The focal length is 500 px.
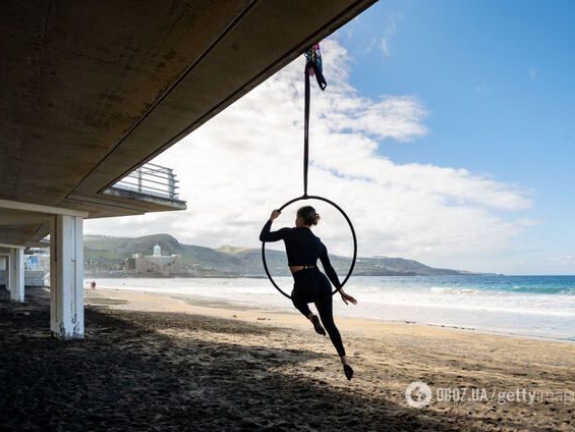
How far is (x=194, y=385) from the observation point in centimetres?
797

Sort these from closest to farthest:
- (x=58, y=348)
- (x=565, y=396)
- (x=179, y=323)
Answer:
(x=565, y=396)
(x=58, y=348)
(x=179, y=323)

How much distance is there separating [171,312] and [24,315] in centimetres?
735

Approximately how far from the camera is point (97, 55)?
4.47m

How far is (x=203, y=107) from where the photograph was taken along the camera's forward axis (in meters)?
5.84

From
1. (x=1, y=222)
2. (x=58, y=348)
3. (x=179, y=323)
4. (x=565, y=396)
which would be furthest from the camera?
(x=179, y=323)

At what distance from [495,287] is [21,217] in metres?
65.0

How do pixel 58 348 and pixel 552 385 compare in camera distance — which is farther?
pixel 58 348

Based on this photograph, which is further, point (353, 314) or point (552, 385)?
point (353, 314)

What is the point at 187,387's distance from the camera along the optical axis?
7817mm

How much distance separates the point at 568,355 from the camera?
13.3m

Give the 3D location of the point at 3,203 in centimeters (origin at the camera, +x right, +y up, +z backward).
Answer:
(-670, 30, -1187)

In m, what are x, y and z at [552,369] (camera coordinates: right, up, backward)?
(5.91, -3.42, -10.98)

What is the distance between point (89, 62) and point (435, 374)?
8250mm

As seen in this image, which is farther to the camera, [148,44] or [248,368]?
[248,368]

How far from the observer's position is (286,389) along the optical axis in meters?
7.86

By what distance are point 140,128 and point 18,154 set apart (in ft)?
8.16

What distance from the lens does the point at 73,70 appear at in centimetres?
478

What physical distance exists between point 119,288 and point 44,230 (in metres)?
44.3

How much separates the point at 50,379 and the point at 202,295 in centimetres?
4122

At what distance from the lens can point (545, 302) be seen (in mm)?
38113

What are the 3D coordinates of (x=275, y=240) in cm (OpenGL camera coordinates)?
(-16, -33, -655)

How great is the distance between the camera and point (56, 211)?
1303 cm
